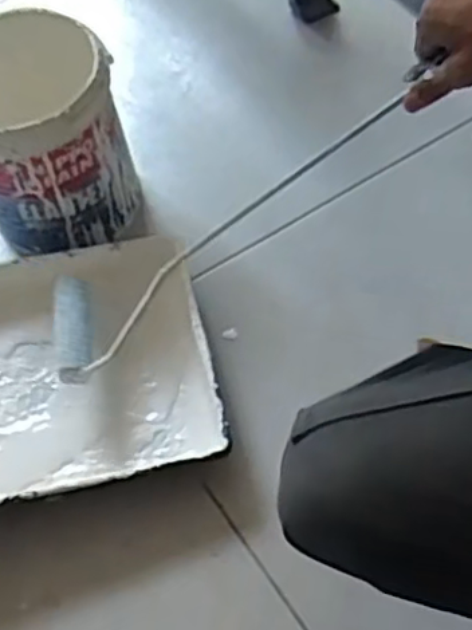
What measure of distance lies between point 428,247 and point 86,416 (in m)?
0.43

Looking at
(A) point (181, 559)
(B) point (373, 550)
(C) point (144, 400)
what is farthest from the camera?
(C) point (144, 400)

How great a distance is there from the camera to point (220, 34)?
3.810ft

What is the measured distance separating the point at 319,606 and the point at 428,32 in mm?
478

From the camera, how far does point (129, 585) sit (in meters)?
0.71

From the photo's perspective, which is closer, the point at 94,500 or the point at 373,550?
the point at 373,550

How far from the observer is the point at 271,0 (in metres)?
1.17

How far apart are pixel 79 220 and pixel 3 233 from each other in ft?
0.37

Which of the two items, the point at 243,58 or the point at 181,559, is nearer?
the point at 181,559

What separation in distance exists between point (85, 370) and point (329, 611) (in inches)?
12.65

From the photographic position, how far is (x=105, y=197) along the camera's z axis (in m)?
0.92

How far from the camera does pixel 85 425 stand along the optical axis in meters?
0.80

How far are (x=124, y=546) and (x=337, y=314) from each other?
0.34 meters

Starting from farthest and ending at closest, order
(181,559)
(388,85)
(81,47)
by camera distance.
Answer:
(388,85)
(81,47)
(181,559)

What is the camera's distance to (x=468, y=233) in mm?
921

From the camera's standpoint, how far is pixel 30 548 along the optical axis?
75.9 cm

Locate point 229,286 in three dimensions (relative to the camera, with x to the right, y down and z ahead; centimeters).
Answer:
(-0.6, -2.9, 89.1)

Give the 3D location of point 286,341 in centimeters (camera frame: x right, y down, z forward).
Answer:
(5.5, 3.1, 85.5)

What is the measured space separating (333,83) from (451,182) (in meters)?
0.23

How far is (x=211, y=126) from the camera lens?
108.1 centimetres

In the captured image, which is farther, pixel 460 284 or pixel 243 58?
pixel 243 58

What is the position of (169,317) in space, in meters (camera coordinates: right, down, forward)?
(-0.069, 0.005, 0.836)

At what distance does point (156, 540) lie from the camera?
0.74 meters
